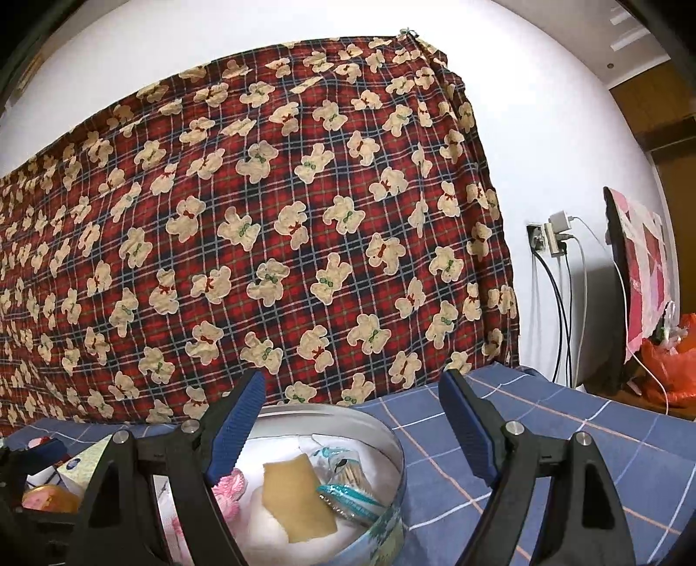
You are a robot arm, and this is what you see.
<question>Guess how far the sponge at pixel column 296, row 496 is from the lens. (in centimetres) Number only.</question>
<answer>15.7</answer>
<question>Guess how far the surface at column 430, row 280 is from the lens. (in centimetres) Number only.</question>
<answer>49.3</answer>
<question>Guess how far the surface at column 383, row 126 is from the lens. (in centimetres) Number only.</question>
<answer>46.9</answer>
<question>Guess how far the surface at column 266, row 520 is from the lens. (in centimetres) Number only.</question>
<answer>14.8</answer>
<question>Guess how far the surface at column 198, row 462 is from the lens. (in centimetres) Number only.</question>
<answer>5.6</answer>
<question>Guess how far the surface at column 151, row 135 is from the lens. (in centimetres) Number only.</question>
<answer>35.5</answer>
